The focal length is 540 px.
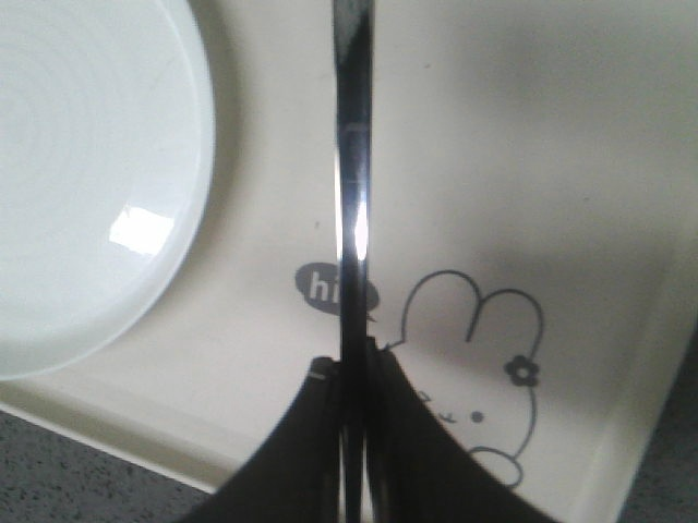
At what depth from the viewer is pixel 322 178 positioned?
0.19 meters

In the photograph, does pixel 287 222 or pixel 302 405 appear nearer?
pixel 302 405

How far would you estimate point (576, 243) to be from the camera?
184mm

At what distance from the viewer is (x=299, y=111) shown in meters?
0.19

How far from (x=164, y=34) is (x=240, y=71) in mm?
28

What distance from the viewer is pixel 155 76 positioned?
0.629 ft

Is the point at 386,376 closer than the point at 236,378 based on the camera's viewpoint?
Yes

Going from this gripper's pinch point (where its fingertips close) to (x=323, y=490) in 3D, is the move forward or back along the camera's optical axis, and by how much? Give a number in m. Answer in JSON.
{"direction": "back", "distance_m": 0.049}

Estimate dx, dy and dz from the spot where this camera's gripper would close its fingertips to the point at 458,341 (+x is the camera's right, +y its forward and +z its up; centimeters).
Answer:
(3.7, 7.5, -0.1)

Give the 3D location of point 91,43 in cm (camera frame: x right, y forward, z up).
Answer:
(-9.1, 19.5, 7.4)

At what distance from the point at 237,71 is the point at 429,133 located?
0.234 ft

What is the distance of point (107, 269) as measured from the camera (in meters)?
0.20

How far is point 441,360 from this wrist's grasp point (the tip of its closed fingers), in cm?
8.3

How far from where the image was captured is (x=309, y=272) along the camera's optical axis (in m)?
0.20

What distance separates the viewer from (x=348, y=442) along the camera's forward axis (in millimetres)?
108

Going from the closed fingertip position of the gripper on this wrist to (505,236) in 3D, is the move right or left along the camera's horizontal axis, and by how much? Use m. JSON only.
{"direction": "right", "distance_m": 0.052}

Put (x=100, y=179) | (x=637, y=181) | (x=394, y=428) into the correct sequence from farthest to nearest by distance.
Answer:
(x=100, y=179)
(x=637, y=181)
(x=394, y=428)

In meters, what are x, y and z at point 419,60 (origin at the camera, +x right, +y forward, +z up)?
(0.025, 0.184, 0.064)

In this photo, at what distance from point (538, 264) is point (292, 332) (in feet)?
0.30

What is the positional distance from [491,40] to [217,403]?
164mm

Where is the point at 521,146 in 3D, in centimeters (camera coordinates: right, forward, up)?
(6.0, 18.3, 3.5)

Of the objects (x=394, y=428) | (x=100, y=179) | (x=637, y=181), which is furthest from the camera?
(x=100, y=179)

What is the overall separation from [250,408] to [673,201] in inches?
6.51

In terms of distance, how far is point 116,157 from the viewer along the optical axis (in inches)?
7.79

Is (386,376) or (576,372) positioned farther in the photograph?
(576,372)

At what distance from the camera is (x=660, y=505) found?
0.19m

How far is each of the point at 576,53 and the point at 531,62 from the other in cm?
1.4
